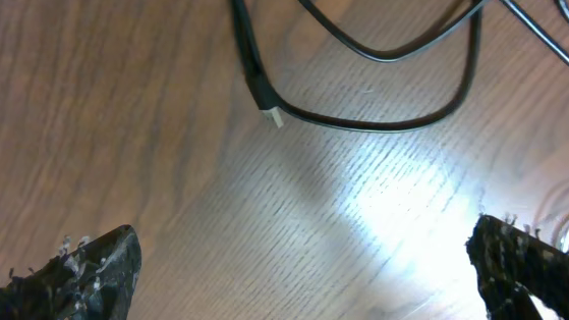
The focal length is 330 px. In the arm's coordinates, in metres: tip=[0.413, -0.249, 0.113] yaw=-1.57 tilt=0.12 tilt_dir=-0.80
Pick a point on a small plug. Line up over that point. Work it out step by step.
Small plug: at (266, 94)
Where the gripper would land: (280, 125)
Error right in the image ~ -0.009 m
Error up in the image ~ 0.021 m
Image right, in the arm's axes = (cos(yaw), sin(yaw)) = (cos(-1.57), sin(-1.57)) = (0.001, -1.000)
Image up, in the arm's axes = (-sin(yaw), cos(yaw)) = (1.000, 0.001)
Move = error right * image right + error up * image up = -0.009 * (0.001, -1.000) + 0.021 * (1.000, 0.001) = (0.021, 0.009) m
Target = tip + move = (0.413, -0.249) + (0.021, 0.009) = (0.434, -0.240) m
Length of the move = sqrt(0.021**2 + 0.009**2) = 0.023 m
Lined up before moving (within 0.02 m)? 0.023 >= 0.02, so no
